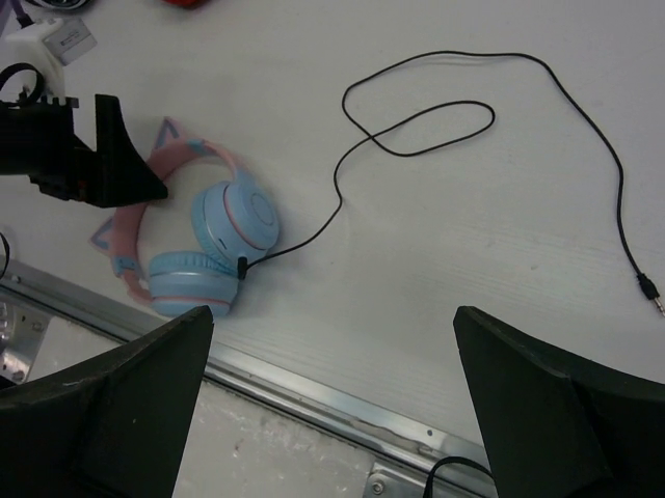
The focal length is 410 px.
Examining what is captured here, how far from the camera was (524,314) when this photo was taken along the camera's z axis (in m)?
0.322

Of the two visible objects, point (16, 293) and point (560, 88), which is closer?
point (560, 88)

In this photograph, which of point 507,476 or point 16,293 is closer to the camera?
point 507,476

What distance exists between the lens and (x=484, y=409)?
0.123m

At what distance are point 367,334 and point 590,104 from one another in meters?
0.271

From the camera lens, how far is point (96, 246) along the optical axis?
0.484m

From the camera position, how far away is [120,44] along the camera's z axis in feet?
1.779

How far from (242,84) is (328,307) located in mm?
274

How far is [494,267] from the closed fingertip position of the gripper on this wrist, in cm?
23.0

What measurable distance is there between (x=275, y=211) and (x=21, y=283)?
0.361m

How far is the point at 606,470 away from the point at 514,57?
0.385 meters

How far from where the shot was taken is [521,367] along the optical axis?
98 millimetres

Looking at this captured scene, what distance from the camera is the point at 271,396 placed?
14.76 inches

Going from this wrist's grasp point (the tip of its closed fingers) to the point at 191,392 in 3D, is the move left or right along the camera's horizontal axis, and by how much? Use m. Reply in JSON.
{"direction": "left", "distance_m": 0.044}

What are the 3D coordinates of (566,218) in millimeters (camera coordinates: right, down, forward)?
(184, -27, 326)

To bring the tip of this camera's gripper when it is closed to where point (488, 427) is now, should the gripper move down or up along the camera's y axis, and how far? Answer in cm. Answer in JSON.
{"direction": "down", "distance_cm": 2.8}

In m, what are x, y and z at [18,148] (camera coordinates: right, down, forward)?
(-0.260, -0.084, 0.328)

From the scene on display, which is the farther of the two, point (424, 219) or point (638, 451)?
point (424, 219)

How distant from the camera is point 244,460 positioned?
1.196 ft

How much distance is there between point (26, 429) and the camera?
6.1 centimetres

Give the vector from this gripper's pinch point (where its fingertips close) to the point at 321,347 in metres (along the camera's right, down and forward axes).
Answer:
(-0.012, 0.063, 0.222)

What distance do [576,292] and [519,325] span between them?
0.163 ft

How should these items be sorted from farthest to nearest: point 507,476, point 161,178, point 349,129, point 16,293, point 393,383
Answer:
point 16,293, point 161,178, point 349,129, point 393,383, point 507,476

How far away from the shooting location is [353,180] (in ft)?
1.290

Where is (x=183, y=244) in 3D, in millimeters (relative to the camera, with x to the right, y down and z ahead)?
(-167, -8, 443)

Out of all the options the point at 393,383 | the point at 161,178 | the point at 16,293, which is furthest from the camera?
the point at 16,293

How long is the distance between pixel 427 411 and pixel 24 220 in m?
0.556
